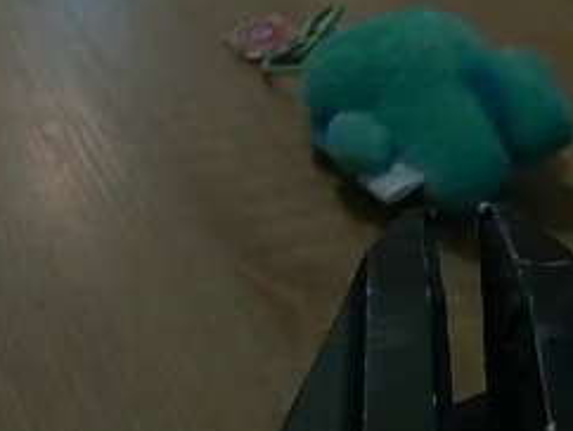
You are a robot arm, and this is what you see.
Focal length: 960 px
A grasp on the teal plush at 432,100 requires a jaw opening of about 3.9 in.
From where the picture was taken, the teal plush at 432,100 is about 12.5 in away.
